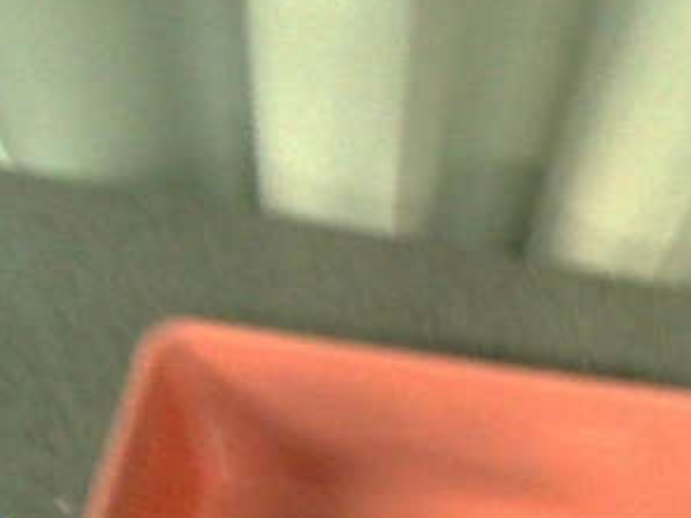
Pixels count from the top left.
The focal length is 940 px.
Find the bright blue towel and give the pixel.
no bright blue towel in view
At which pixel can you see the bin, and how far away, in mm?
column 528, row 481, 381 millimetres
